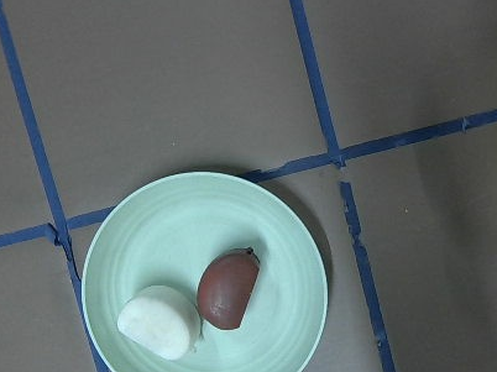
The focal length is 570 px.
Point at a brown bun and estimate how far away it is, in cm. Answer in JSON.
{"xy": [229, 288], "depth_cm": 44.7}
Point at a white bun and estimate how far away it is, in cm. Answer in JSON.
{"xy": [161, 323], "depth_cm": 45.6}
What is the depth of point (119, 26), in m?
0.478
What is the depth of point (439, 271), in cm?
48.1
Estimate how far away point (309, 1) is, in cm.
46.7
